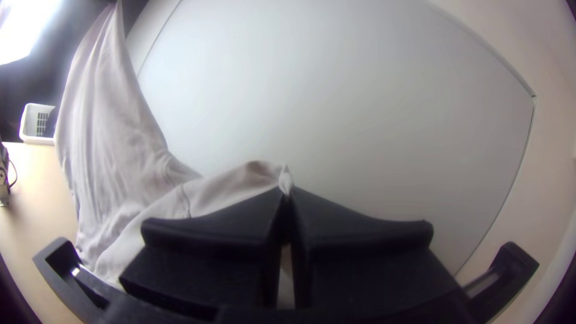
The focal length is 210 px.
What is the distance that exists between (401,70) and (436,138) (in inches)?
9.45

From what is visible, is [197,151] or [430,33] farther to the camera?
[197,151]

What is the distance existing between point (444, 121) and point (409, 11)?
40.9cm

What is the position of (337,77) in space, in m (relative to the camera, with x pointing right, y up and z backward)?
(0.154, 0.189, -0.618)

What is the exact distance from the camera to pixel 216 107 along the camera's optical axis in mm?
743

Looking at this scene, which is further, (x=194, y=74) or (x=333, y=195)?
(x=194, y=74)

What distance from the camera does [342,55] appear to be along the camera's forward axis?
0.616m

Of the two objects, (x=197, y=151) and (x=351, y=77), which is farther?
(x=197, y=151)

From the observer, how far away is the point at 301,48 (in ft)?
2.166

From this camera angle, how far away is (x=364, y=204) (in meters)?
0.574

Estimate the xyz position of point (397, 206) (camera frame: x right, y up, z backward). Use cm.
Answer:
(33.3, -21.1, -54.2)

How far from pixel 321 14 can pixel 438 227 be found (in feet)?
2.767

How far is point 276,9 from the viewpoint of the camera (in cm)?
70.3

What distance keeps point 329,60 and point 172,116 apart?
70.3 cm

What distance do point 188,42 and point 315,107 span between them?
2.310 feet

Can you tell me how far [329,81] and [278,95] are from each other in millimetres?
171

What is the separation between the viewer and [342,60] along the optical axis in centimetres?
61.6

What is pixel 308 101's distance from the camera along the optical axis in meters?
0.642

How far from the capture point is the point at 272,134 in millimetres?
670

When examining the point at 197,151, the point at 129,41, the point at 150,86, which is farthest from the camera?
the point at 129,41

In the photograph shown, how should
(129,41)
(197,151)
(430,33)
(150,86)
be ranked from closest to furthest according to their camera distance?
(430,33), (197,151), (150,86), (129,41)

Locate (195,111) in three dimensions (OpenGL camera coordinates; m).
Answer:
(-0.378, 0.107, -0.776)

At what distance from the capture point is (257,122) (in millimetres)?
688
